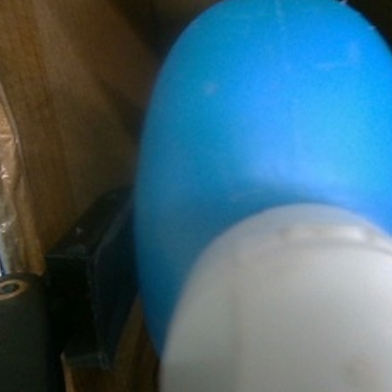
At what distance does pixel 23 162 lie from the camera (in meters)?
0.07

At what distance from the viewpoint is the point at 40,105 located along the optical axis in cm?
8.2

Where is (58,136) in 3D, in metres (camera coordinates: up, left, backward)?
(0.013, 0.030, -0.084)

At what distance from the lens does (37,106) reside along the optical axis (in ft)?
0.26

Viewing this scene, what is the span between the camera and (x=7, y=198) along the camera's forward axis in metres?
0.07

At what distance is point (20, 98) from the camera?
67 mm

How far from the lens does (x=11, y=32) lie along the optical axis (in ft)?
0.24

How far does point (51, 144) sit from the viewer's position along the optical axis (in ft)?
0.28

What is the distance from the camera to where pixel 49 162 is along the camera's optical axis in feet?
0.26

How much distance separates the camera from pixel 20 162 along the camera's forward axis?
71 millimetres
